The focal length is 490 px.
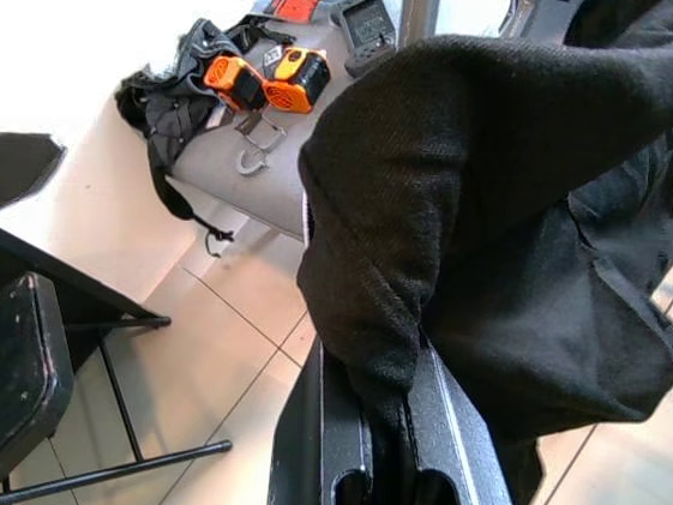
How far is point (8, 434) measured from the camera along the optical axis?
2.338ft

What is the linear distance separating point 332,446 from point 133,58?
105.5 centimetres

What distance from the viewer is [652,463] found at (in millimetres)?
636

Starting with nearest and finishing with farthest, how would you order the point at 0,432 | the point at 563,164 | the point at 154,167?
the point at 563,164 → the point at 0,432 → the point at 154,167

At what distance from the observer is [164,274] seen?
1195mm

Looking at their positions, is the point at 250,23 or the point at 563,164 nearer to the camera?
the point at 563,164

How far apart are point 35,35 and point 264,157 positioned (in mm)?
495

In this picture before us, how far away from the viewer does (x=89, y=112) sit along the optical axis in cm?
93.7

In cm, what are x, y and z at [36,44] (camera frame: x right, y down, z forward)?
(-54.1, -37.5, 85.1)

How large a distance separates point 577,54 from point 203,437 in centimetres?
106.4

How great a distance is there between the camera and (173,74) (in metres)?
0.887

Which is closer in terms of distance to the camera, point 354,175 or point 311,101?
point 354,175

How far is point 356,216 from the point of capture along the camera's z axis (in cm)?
7.2

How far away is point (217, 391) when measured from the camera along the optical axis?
1047 mm

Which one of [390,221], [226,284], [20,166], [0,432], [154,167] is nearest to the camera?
[390,221]

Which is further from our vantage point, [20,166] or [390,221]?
[20,166]

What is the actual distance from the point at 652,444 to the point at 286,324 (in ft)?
2.211

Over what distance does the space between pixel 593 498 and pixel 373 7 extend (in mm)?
797

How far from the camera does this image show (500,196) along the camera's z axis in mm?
99

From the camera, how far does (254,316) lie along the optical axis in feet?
3.621

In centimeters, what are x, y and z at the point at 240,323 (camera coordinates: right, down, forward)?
(-22.3, 16.4, 111.4)

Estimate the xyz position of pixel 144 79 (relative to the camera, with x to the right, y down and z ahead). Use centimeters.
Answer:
(-36.8, -33.2, 91.1)
